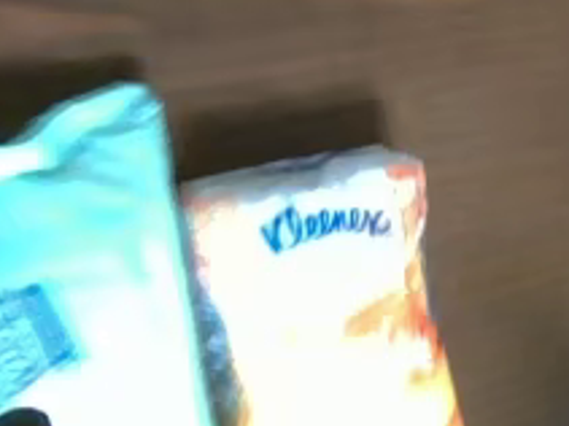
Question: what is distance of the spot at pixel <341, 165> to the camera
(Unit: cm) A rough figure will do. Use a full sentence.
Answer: Relative to the camera, the spot at pixel <341, 165> sits at a depth of 19 cm.

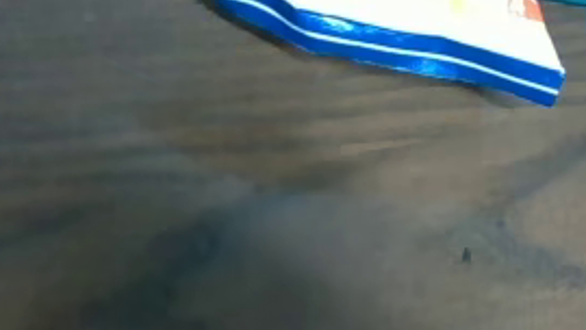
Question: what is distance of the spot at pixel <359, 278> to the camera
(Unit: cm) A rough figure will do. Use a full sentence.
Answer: Relative to the camera, the spot at pixel <359, 278> sits at a depth of 23 cm.

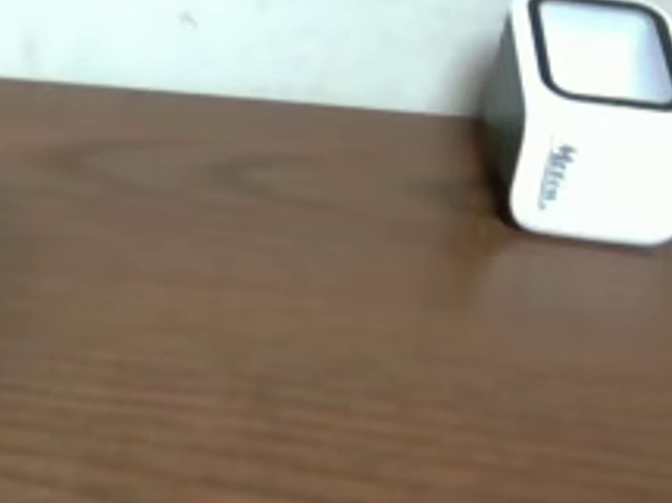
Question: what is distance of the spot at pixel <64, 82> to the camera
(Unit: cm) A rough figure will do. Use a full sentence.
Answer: Relative to the camera, the spot at pixel <64, 82> sits at a depth of 58 cm.

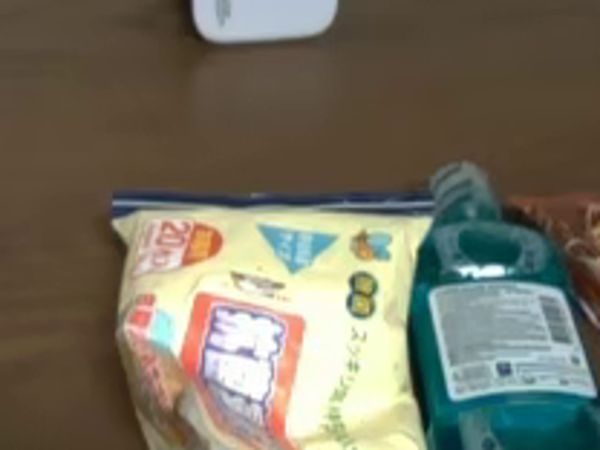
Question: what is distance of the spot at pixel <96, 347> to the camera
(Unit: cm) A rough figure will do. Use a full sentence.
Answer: Relative to the camera, the spot at pixel <96, 347> sits at a depth of 39 cm.

